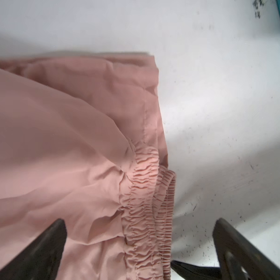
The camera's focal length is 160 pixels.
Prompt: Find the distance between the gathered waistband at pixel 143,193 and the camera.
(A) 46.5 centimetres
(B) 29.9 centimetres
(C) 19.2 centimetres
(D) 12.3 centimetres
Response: C

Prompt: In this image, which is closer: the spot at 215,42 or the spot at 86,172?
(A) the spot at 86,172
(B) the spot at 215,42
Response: A

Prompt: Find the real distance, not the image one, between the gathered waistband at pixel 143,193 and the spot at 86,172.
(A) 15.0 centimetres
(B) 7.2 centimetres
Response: B

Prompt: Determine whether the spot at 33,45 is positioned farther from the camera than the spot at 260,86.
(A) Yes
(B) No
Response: B

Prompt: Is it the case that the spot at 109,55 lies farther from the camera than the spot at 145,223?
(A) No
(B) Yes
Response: B

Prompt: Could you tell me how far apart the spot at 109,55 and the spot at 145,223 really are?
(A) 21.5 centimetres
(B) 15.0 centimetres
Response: A

